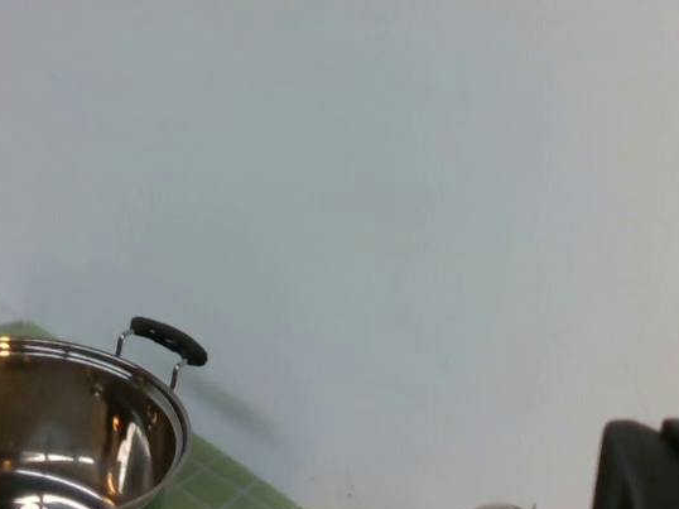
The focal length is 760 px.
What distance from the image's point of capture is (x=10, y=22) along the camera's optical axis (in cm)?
78.6

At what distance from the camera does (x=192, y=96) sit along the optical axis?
685 millimetres

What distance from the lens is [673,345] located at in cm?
50.7

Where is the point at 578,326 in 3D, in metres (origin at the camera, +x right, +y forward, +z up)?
(0.169, 0.539, -0.051)

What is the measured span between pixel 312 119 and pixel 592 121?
0.223m

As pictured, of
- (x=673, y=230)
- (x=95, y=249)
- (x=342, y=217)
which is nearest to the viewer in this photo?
(x=673, y=230)

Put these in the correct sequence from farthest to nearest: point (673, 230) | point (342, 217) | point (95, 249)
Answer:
point (95, 249)
point (342, 217)
point (673, 230)

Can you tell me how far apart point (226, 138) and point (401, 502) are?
0.350 meters

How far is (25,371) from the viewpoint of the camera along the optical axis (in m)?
0.625

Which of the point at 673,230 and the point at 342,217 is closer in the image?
the point at 673,230

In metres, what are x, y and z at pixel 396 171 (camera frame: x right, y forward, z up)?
(0.044, 0.592, 0.064)

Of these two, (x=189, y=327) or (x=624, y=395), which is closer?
(x=624, y=395)

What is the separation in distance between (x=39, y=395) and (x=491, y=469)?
368mm

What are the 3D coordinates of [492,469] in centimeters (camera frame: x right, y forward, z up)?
(12.1, 60.1, -16.9)

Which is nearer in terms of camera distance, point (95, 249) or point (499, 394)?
point (499, 394)

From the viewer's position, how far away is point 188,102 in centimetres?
68.9

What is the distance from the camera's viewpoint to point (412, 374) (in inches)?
24.55

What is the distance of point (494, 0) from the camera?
0.527 metres

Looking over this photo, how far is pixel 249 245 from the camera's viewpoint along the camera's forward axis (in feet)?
2.247

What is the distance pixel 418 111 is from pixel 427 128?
0.014 metres

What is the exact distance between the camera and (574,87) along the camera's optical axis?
50.8 centimetres

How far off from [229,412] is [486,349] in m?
0.282

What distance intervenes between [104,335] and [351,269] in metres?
0.322
